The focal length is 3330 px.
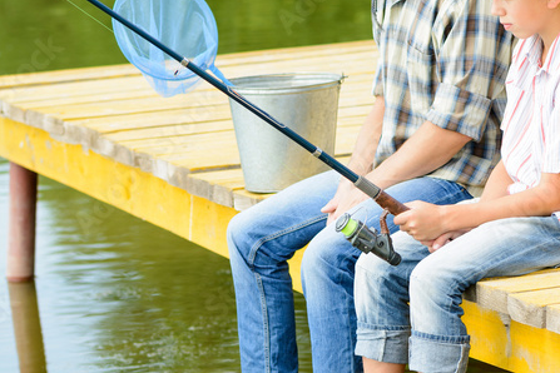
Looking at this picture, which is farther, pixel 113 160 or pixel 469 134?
pixel 113 160

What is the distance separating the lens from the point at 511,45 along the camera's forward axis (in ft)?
20.2

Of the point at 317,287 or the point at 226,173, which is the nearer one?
the point at 317,287

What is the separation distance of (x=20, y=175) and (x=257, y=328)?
330cm

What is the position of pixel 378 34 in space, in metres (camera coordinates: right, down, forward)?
(0.19, -0.30, 6.53)

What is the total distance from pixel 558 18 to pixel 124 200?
2763 millimetres

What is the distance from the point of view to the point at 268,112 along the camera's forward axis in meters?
6.72

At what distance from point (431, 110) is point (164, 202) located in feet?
6.38

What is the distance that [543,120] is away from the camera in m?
5.71

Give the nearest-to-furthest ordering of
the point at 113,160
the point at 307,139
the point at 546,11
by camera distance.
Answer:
the point at 546,11, the point at 307,139, the point at 113,160

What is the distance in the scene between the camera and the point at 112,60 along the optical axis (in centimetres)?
1557

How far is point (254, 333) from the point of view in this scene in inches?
258

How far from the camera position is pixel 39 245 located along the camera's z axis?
10670mm

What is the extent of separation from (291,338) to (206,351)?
211 centimetres

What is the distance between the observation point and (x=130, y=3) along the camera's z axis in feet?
22.0

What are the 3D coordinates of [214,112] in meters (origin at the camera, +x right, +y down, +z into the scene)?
(-0.17, -0.20, 8.86)

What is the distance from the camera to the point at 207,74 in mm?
6275

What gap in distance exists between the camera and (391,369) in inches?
238

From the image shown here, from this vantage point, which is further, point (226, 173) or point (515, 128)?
point (226, 173)

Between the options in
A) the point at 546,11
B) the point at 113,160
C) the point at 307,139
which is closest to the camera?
the point at 546,11

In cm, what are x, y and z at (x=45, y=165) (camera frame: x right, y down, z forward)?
(-65, -6, 918)

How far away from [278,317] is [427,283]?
2.73 feet

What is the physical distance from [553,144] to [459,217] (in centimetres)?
30
